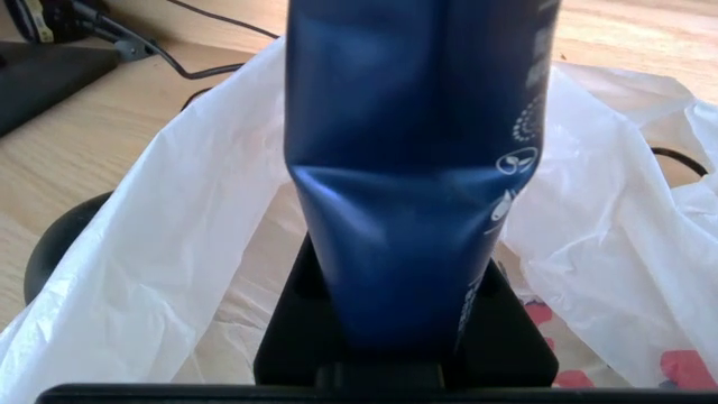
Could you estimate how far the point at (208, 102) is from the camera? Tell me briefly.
From the lens, the point at (208, 102) is about 12.3cm away.
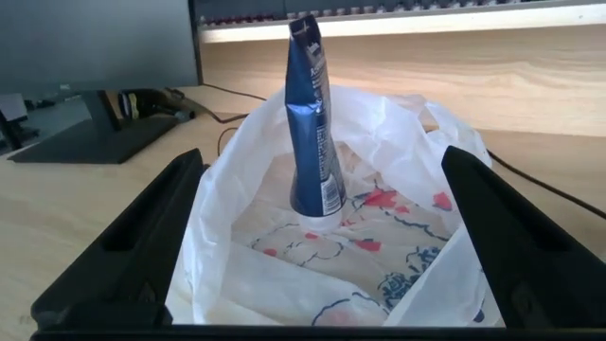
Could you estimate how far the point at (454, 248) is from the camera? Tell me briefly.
From the lens, the point at (454, 248) is about 23.1cm away.
